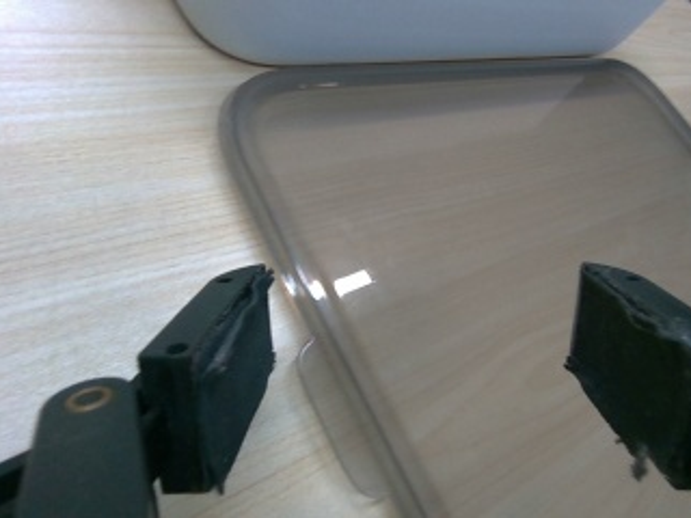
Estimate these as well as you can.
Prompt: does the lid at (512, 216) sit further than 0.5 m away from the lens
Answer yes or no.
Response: no

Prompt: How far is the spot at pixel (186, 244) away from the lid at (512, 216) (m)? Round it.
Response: around 0.14 m

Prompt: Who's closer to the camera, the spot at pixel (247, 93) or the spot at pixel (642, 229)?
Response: the spot at pixel (247, 93)

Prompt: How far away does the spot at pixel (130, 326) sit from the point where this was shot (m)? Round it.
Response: around 0.12 m

